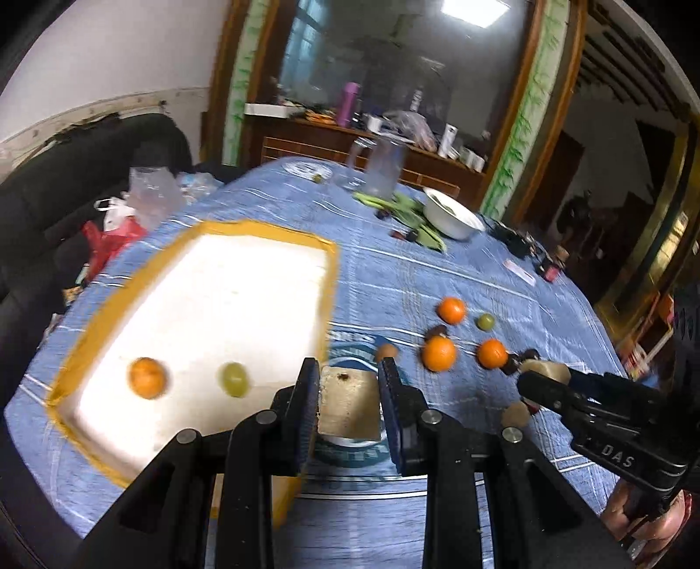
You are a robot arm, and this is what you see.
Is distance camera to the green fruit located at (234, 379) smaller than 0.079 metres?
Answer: No.
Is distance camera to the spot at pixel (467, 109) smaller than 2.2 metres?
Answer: Yes.
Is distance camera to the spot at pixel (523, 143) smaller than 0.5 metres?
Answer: No.
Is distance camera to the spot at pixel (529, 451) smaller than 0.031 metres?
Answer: No.
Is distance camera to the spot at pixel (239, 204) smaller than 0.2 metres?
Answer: No.
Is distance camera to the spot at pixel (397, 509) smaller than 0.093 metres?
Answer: No.
